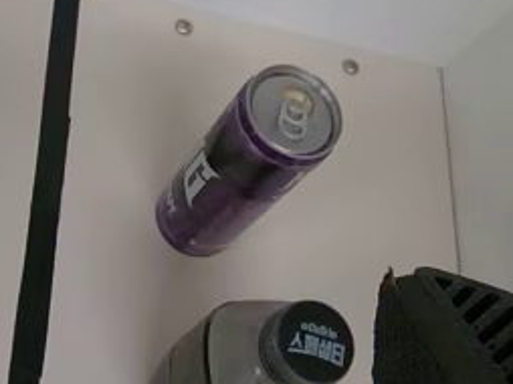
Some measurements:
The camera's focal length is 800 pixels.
Input: How much is the width of the can at x=279, y=128 in mm?
Output: 51
Input: Give the depth of the bottle at x=253, y=374 relative to the camera. In mm, please.
Output: 363
Input: Checking: how far is the bottle at x=253, y=374 from the can at x=279, y=128 in mm?
Output: 126
